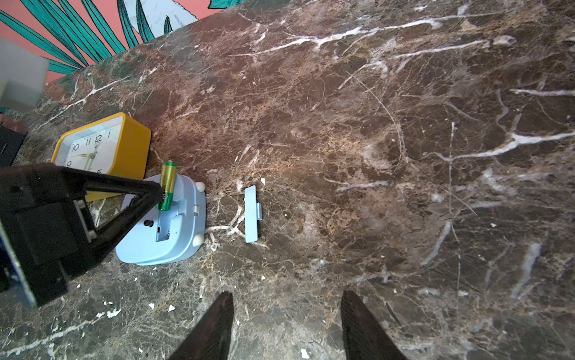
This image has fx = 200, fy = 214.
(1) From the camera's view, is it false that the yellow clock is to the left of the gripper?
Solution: no
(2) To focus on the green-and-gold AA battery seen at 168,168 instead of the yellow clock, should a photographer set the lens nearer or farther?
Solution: nearer
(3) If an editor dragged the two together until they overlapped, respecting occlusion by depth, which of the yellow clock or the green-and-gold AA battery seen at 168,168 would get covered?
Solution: the yellow clock
